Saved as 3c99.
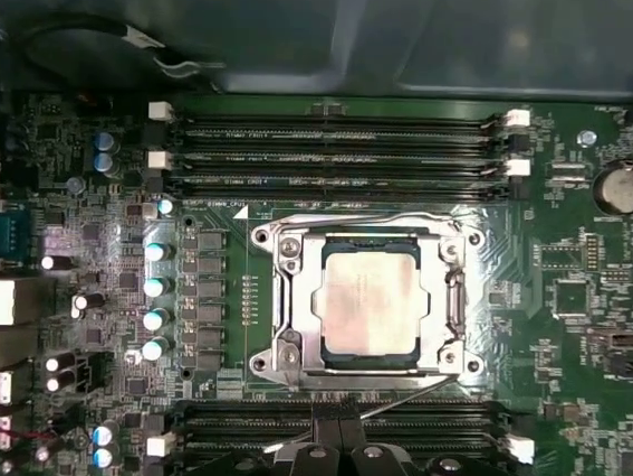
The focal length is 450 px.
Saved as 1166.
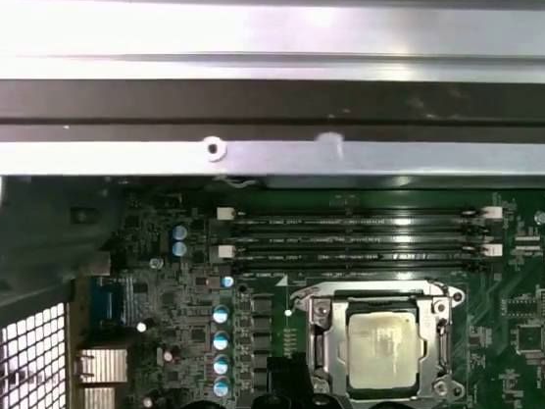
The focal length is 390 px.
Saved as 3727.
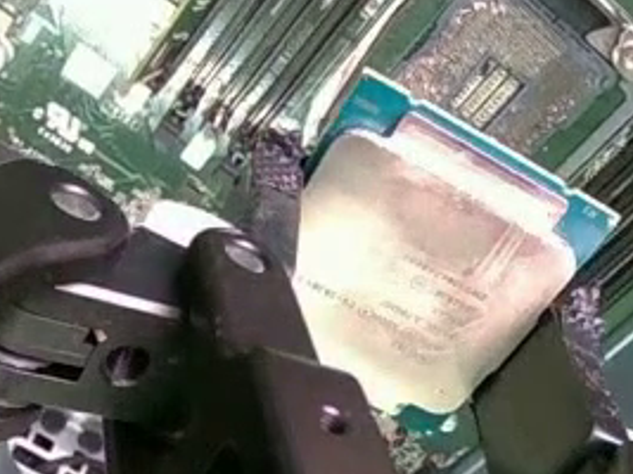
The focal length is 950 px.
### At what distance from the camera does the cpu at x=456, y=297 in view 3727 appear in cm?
14.5

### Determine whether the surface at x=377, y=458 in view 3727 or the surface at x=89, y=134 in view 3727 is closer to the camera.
surface at x=377, y=458 in view 3727

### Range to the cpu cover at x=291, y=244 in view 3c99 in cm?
18.9

